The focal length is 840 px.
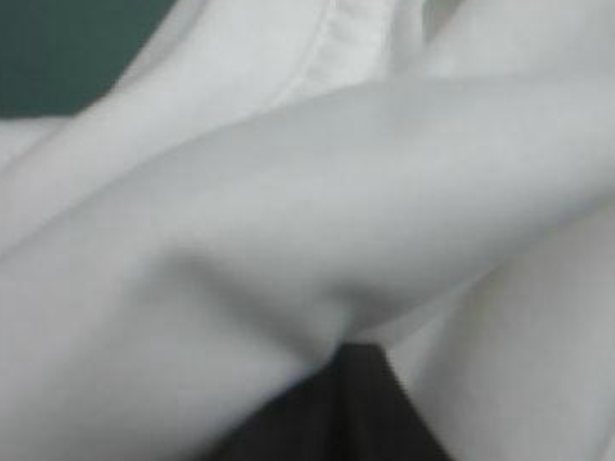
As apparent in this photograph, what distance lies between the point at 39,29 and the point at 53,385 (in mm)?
56

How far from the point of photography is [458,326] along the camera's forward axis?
12.1 centimetres

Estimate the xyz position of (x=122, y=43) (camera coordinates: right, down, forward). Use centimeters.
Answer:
(-2.8, -2.9, 12.9)

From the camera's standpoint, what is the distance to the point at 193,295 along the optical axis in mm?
101

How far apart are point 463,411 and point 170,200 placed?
50mm

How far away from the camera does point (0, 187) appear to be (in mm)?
116

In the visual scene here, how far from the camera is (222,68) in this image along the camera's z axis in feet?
0.400

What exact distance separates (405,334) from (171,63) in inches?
2.04

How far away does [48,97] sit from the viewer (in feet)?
0.415

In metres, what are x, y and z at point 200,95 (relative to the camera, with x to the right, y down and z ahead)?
(-0.015, -0.020, 0.121)

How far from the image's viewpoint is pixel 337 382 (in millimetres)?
105

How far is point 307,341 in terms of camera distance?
0.351ft

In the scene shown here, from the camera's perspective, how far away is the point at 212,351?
0.104 meters

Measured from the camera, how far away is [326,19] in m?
0.126

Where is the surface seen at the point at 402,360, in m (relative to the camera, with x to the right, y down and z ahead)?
(0.014, 0.019, 0.123)

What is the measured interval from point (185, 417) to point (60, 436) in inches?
0.57

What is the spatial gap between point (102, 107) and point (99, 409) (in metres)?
0.042
